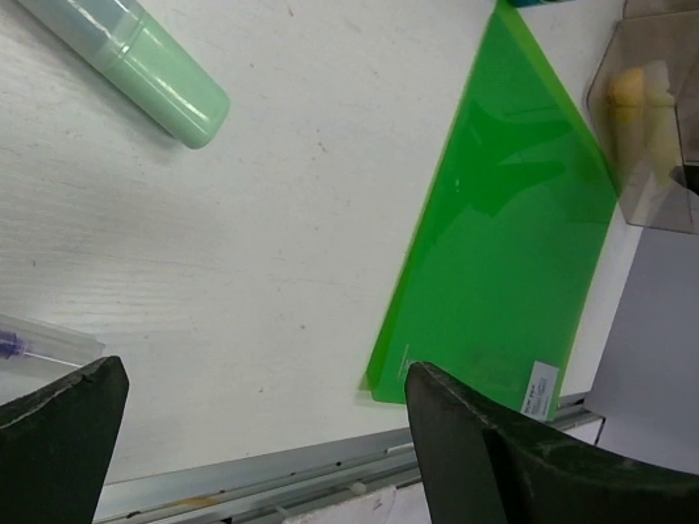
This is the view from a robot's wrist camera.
1. how far away is the pale green marker from the camera in this shot
Round it. Don't use digits.
fifteen centimetres
2. What direction, left or right, puts the gripper in line with the pale green marker?
left
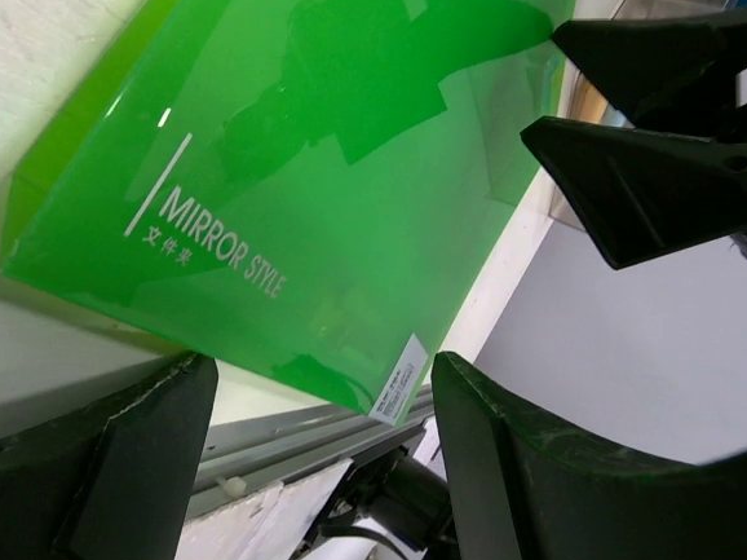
3. how far away is the thin green folder from the camera in this shot
Round it. Don't use digits.
thirteen centimetres
